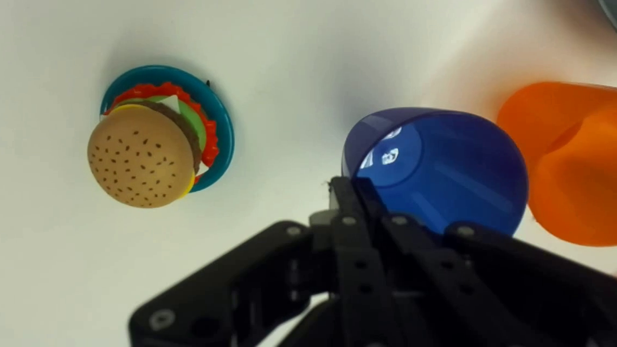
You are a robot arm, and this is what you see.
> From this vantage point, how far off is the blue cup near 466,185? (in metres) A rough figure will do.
Seen from the camera, the blue cup near 466,185 lies at a depth of 0.19 m.
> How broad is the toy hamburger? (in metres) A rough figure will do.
Measured across, the toy hamburger comes to 0.09 m.
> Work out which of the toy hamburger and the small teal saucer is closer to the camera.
Between the toy hamburger and the small teal saucer, the lens is nearest to the toy hamburger.
